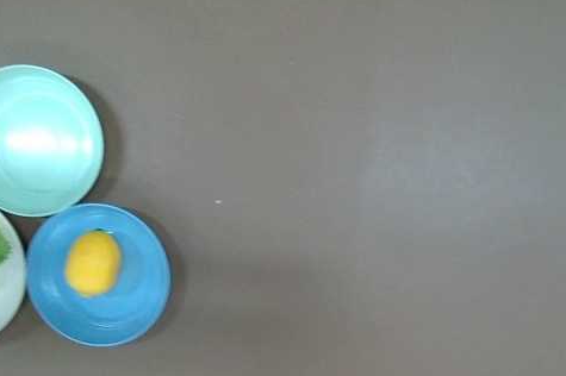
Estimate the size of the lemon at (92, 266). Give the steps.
Actual size ~ 8.7 cm
Edges: (85, 295), (102, 230)
Size in the image = sqrt((102 - 85)**2 + (295 - 230)**2) = 67 px
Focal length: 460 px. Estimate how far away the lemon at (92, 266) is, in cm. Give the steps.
Depth = focal length * actual size / size in the image = 460 * 8.7 / 67 = 59.7 cm
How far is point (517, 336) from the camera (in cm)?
64.2
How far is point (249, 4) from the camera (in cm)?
59.9
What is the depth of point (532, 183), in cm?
61.7
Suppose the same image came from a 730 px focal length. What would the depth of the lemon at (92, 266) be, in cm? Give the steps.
Depth = focal length * actual size / size in the image = 730 * 8.7 / 67 = 94.8 cm
